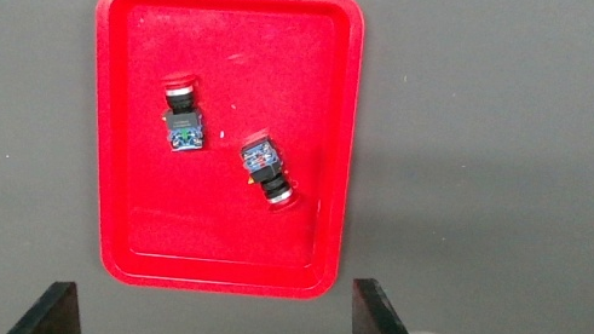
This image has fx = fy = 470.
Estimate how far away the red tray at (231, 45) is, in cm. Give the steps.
Real size ≈ 26.9 cm
Edge pixels: (97, 132), (352, 146)
Apparent size = √((352 - 97)² + (146 - 132)²) = 255 px
Depth = focal length × real size / apparent size = 470 × 26.9 / 255 = 49.6 cm
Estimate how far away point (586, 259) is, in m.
0.520
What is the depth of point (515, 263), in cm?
52.6
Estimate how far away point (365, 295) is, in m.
0.136
